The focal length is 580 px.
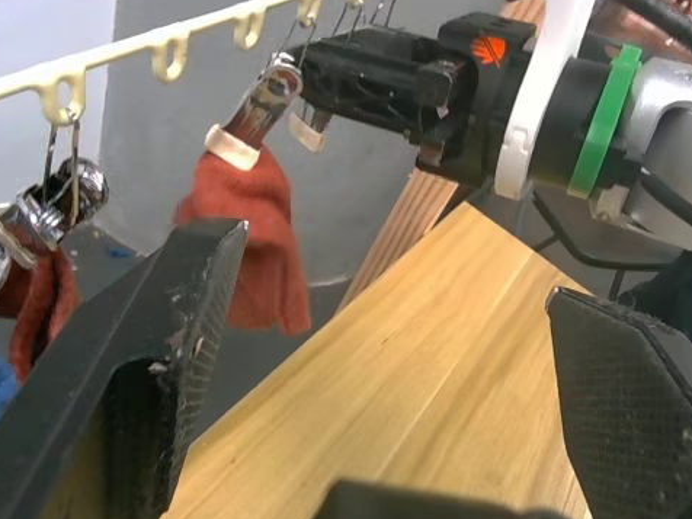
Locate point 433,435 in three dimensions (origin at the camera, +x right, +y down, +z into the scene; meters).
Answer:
(0.061, 0.122, 0.400)

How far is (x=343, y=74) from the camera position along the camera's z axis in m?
0.197

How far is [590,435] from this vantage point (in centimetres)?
8.6

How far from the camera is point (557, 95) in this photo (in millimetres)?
183

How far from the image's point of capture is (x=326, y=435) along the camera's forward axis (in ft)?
1.264

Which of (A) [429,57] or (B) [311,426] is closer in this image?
(A) [429,57]

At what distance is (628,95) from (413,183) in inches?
18.39

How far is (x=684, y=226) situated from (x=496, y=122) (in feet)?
0.236

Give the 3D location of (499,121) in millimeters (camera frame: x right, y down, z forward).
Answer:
(51, -46, 191)

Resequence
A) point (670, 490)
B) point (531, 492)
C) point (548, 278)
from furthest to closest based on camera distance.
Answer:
point (548, 278) → point (531, 492) → point (670, 490)

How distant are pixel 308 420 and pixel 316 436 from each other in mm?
13

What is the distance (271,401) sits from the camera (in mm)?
398

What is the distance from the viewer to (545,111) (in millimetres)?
184

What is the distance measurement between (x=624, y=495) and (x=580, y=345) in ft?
0.081

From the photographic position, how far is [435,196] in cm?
61.4

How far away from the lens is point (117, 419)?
63mm

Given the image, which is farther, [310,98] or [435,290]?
[435,290]

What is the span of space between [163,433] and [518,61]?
6.63 inches

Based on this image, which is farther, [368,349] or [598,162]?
[368,349]

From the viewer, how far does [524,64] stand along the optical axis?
0.188 metres

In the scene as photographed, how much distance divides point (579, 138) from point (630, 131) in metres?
0.016

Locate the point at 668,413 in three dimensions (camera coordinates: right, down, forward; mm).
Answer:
(39, 19, 69)

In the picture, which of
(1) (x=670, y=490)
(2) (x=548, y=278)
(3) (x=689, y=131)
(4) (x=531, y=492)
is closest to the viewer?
(1) (x=670, y=490)
